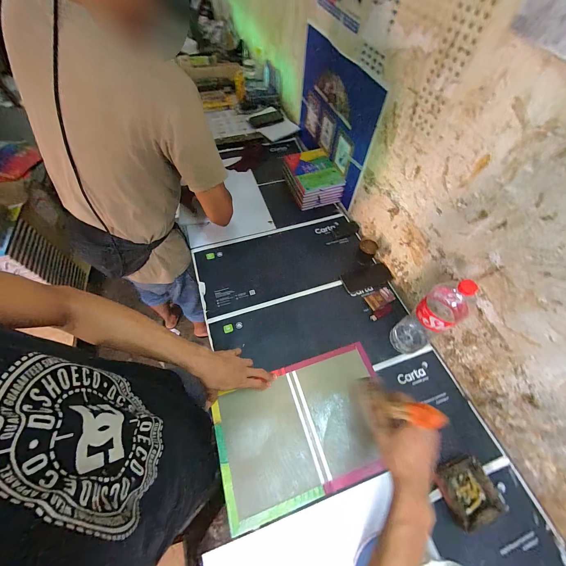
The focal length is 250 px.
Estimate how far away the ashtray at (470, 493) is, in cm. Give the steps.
Edges: (453, 458), (485, 524)
Actual size ≈ 16.2 cm
Size in pixels = √((485 - 453)² + (524 - 458)²) = 73 px
Depth = focal length · actual size / size in pixels = 250 · 16.2 / 73 = 55.5 cm
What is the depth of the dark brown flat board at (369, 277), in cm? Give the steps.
Edges: (344, 288), (389, 270)
Actual size ≈ 16.7 cm
Size in pixels = √((389 - 344)² + (288 - 270)²) = 48 px
Depth = focal length · actual size / size in pixels = 250 · 16.7 / 48 = 87.0 cm
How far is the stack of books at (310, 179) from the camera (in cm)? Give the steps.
Edges: (289, 188), (344, 176)
Actual size ≈ 24.3 cm
Size in pixels = √((344 - 289)² + (188 - 176)²) = 56 px
Depth = focal length · actual size / size in pixels = 250 · 24.3 / 56 = 108.5 cm
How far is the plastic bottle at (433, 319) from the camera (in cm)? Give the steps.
Edges: (397, 351), (474, 281)
Actual size ≈ 25.6 cm
Size in pixels = √((474 - 397)² + (351 - 281)²) = 104 px
Depth = focal length · actual size / size in pixels = 250 · 25.6 / 104 = 61.5 cm
